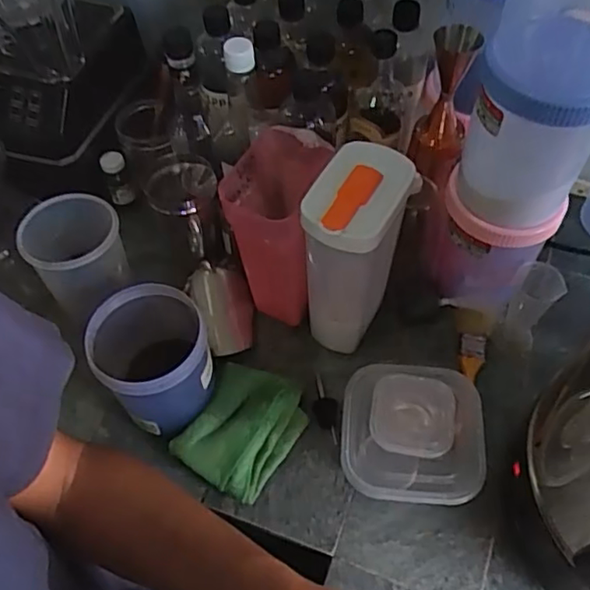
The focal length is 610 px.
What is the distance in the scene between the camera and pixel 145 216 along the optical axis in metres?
0.859

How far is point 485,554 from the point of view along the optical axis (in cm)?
62.5

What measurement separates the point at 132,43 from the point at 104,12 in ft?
0.173

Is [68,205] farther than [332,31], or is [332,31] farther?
[332,31]

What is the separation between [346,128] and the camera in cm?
73.6

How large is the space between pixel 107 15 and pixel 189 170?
27.3 centimetres

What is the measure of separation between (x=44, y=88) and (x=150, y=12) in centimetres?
27.2

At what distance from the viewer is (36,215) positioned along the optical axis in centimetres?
63.6

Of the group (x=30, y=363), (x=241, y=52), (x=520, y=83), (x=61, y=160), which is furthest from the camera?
(x=61, y=160)

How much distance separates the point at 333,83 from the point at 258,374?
34.3 centimetres

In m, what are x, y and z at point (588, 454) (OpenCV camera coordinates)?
(0.251, 0.136, 0.516)

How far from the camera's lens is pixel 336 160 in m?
0.606

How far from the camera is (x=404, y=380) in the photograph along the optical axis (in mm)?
613

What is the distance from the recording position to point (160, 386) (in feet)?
1.900

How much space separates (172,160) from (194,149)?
3.1 cm

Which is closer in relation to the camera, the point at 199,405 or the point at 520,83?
the point at 520,83

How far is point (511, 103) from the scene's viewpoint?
51.6 centimetres

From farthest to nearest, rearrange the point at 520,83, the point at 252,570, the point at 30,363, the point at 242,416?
1. the point at 242,416
2. the point at 520,83
3. the point at 30,363
4. the point at 252,570

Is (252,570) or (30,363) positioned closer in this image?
(252,570)

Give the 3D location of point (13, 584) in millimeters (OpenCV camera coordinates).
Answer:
(-157, 162, 347)

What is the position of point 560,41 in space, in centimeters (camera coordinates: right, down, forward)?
(22.8, -21.8, 51.3)

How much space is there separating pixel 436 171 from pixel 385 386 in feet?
0.921

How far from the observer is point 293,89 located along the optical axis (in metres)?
0.647
